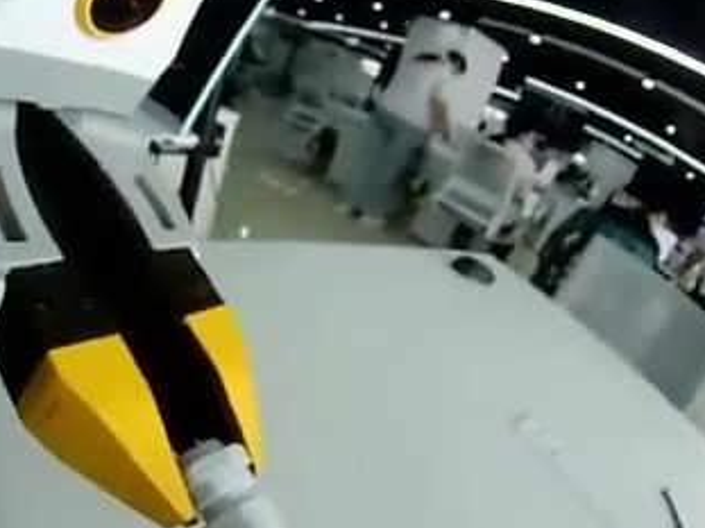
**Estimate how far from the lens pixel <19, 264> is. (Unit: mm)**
Around 89mm

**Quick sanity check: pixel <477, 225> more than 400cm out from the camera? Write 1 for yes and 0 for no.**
0

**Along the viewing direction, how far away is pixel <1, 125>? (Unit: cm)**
Around 11cm

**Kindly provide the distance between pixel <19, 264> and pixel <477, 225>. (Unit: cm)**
Around 295cm

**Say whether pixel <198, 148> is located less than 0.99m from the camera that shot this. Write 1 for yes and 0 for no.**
1

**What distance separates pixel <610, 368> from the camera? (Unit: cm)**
Around 88cm

